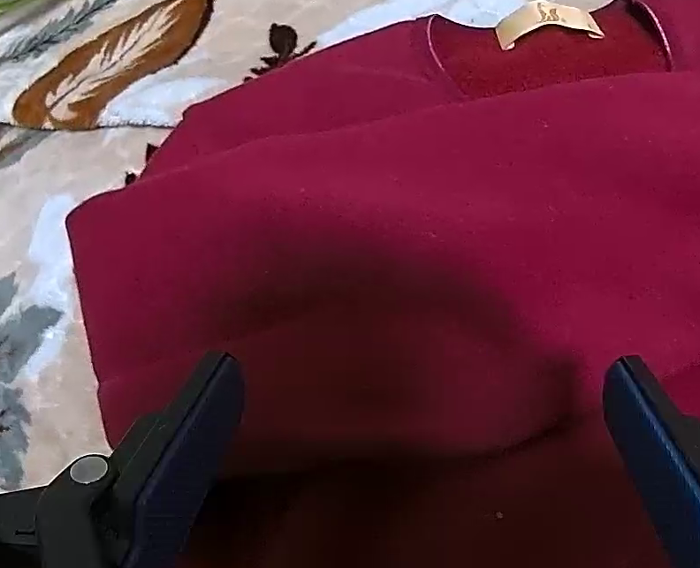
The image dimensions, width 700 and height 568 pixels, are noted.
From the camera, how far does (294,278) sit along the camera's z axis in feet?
0.534

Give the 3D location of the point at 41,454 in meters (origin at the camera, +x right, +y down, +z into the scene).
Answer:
(-0.128, 0.072, 0.191)

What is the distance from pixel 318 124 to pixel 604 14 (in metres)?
0.144

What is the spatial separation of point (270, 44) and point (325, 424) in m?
0.208

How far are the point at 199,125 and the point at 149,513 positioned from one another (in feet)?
0.588

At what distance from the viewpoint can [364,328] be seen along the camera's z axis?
15.3cm

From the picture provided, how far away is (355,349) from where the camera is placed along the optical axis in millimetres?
151

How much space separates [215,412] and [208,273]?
75 millimetres

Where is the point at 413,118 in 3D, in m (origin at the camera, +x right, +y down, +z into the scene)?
(0.022, -0.060, 0.190)

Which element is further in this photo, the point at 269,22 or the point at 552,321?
the point at 269,22

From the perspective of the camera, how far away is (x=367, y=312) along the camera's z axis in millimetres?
154

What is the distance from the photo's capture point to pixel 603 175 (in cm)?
15.8

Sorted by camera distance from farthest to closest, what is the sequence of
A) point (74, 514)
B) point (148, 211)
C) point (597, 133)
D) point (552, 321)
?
point (148, 211) > point (597, 133) > point (552, 321) > point (74, 514)

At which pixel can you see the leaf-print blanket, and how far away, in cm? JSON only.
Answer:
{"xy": [271, 2], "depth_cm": 28.1}

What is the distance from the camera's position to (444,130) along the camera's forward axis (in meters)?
0.183

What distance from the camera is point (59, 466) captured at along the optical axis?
188 millimetres

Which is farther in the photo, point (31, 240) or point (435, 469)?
point (31, 240)

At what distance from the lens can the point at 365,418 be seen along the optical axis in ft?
0.479
